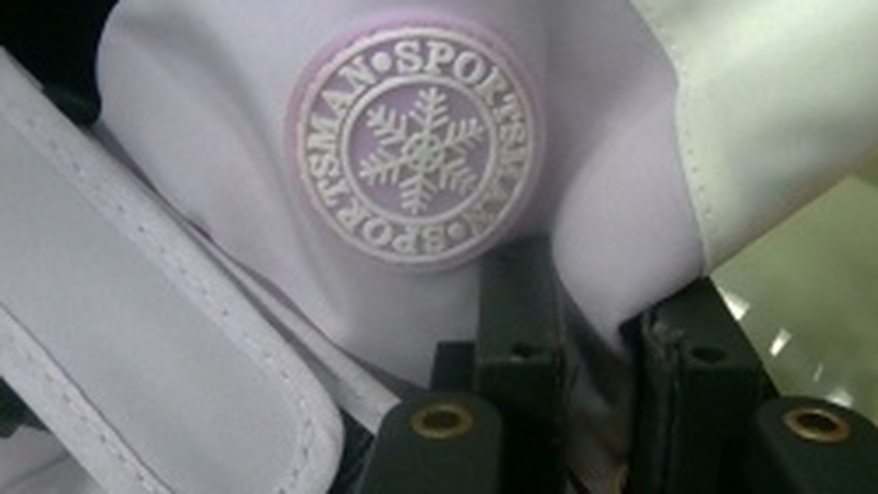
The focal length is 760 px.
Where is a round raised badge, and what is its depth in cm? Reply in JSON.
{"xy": [418, 141], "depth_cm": 8.3}
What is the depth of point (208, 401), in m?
0.084
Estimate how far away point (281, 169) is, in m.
0.085
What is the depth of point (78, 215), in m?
0.087
